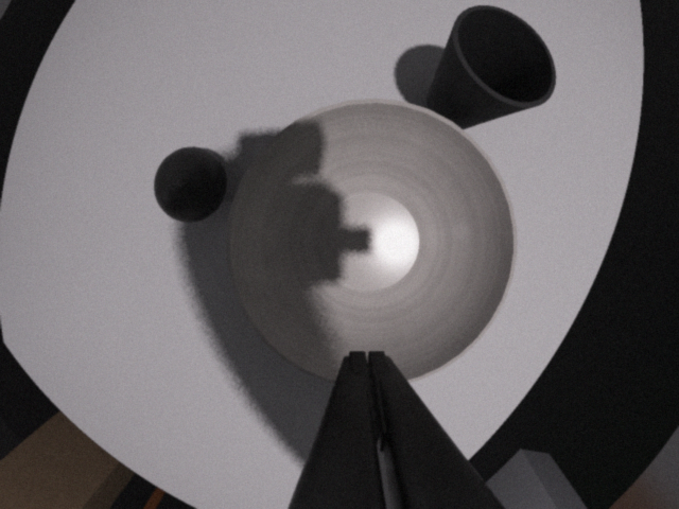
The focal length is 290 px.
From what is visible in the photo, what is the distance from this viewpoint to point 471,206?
0.604 feet

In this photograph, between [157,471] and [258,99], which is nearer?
[258,99]

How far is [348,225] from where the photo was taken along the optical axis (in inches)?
8.47

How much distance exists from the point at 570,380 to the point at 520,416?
1.033ft

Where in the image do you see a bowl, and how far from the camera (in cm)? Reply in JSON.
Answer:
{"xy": [371, 239], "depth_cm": 21.6}

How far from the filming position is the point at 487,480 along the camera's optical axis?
1.121m

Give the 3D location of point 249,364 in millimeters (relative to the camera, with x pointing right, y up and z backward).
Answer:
(-82, -101, -243)

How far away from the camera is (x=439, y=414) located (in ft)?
0.809

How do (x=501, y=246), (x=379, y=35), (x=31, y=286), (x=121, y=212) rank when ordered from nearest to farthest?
(x=501, y=246)
(x=379, y=35)
(x=121, y=212)
(x=31, y=286)

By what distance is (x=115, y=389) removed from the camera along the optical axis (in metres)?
0.261

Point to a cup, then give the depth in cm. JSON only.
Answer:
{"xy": [495, 63], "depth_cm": 14.8}

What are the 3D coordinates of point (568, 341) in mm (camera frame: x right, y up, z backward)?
(1030, -394, -967)

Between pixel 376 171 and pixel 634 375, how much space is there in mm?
2173

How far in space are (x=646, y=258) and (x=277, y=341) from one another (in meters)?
1.796

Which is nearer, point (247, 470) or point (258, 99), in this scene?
point (258, 99)

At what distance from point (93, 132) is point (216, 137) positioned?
16.7 cm

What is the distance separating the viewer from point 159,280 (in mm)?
233

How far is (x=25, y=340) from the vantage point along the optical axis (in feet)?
0.872

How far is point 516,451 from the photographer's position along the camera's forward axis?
1.079 m

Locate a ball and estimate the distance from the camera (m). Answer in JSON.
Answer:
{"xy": [190, 185], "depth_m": 0.165}
